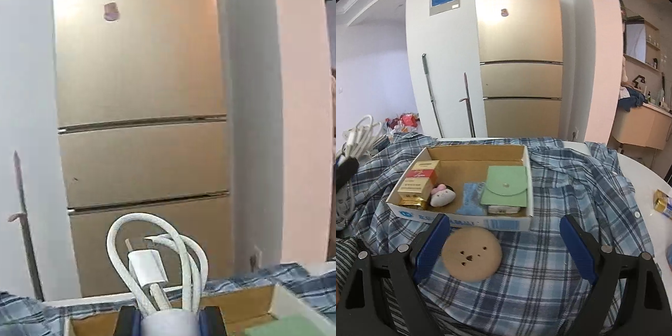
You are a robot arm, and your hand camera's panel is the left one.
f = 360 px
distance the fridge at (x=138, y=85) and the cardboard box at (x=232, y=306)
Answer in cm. Close to 82.0 centimeters.
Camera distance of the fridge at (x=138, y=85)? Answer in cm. 107.4 centimeters from the camera.
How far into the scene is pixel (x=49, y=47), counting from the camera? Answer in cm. It's about 147.3 centimeters away.
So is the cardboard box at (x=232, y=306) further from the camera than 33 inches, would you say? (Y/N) N
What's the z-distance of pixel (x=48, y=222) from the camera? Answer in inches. Around 61.0 inches.
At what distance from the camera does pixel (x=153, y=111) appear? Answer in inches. About 43.0 inches.
